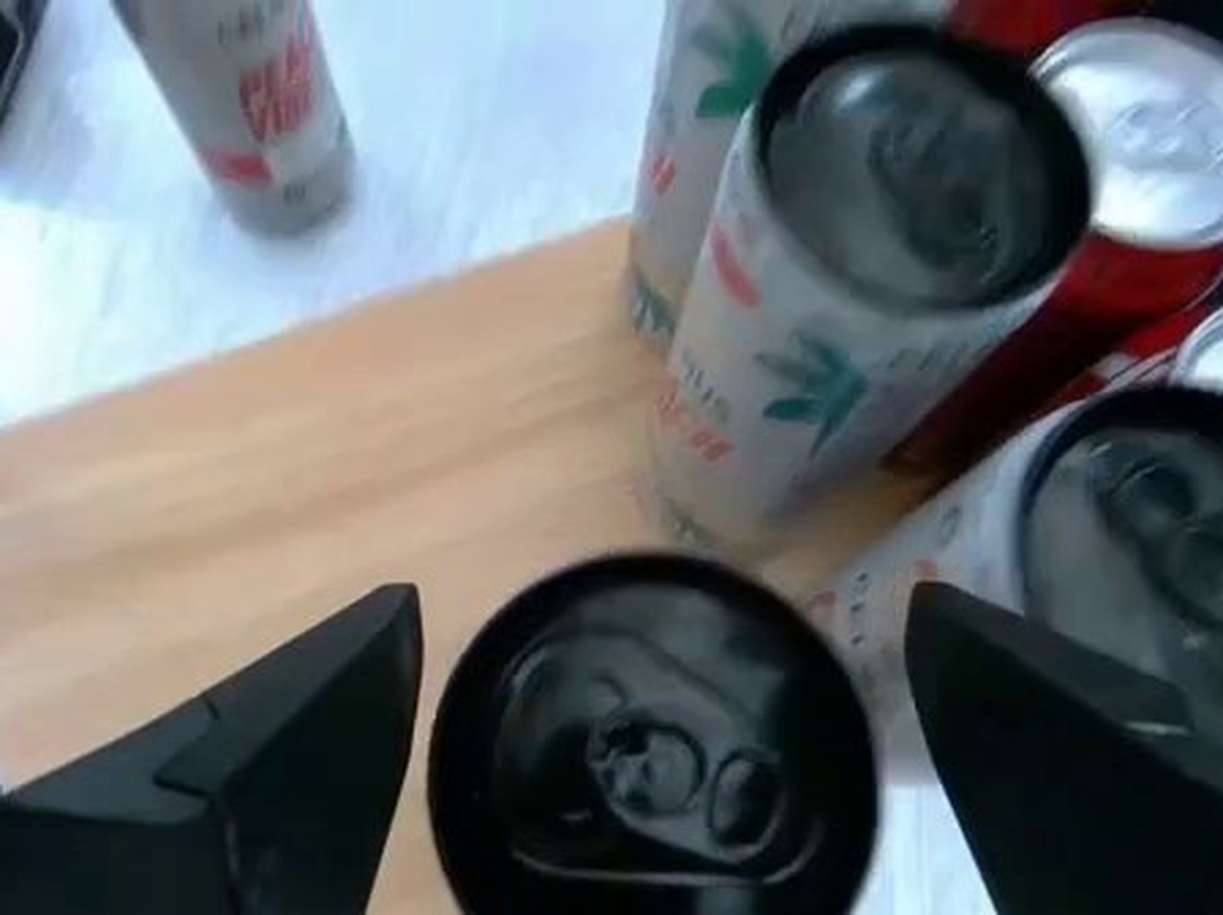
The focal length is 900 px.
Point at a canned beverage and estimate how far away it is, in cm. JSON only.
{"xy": [227, 50], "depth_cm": 26.7}
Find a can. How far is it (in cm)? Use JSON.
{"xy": [1161, 526], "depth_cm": 12.3}
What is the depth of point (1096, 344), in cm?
19.4
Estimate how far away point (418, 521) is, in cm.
27.5
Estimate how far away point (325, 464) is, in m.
0.279
